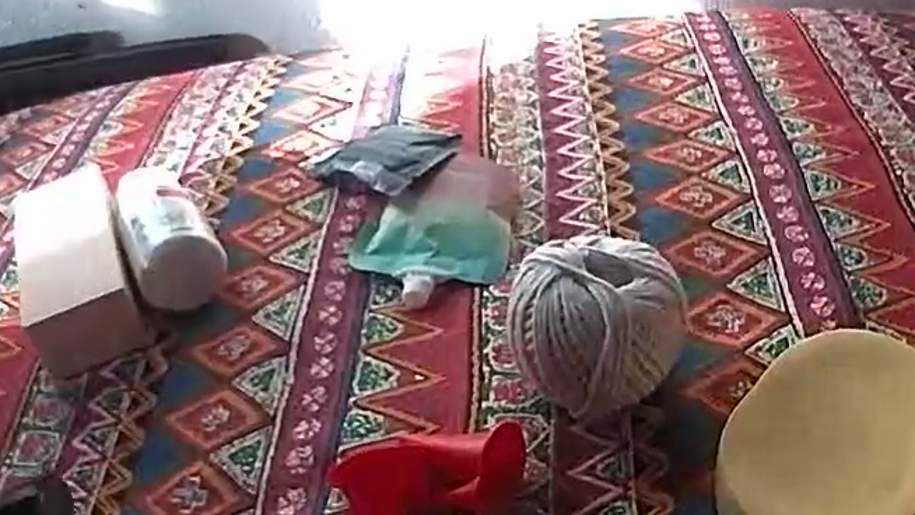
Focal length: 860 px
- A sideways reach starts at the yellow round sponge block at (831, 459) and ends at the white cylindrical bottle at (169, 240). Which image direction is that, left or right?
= left
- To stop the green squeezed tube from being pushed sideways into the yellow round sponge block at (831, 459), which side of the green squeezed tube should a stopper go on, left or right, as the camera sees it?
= right
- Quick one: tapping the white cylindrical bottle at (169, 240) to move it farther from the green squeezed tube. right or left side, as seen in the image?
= right
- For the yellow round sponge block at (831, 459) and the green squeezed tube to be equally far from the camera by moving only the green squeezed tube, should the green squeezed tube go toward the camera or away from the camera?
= toward the camera
